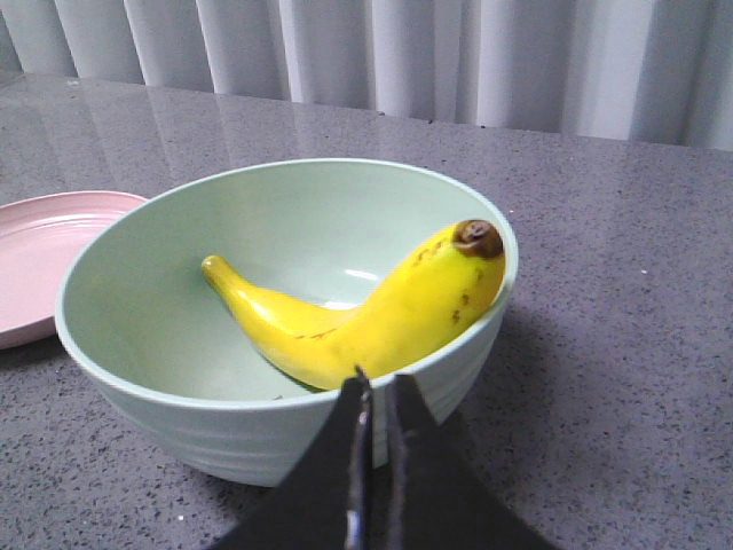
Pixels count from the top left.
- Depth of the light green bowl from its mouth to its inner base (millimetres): 84 mm
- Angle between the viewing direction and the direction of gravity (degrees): 56 degrees
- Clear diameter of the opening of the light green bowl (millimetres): 189 mm
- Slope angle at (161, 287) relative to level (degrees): 66 degrees
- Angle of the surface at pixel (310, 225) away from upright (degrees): 23 degrees
